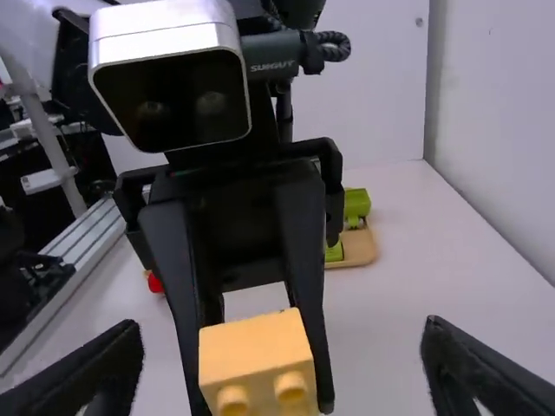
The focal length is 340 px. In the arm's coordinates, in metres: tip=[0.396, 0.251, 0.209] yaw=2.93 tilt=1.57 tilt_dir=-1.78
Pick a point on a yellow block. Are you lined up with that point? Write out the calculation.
Yellow block: at (257, 359)
Spot straight below the gripper: (282, 345)
Gap right in the image: about -0.006 m
Gap up in the image: about -0.004 m
Image right, in the arm's axes = (cos(yaw), sin(yaw)) = (cos(2.93), sin(2.93)) = (-0.978, 0.210)
Image up, in the arm's axes = (-sin(yaw), cos(yaw)) = (-0.210, -0.978)
Move = gap right * image right + gap up * image up = -0.006 * (-0.978, 0.210) + (-0.004) * (-0.210, -0.978) = (0.007, 0.003) m
Goal = tip + move = (0.396, 0.251) + (0.007, 0.003) = (0.403, 0.254) m
Distance to move = sqrt(0.007^2 + 0.003^2) = 0.008 m
Lined up (within 0.02 m)? 0.008 < 0.02, so yes
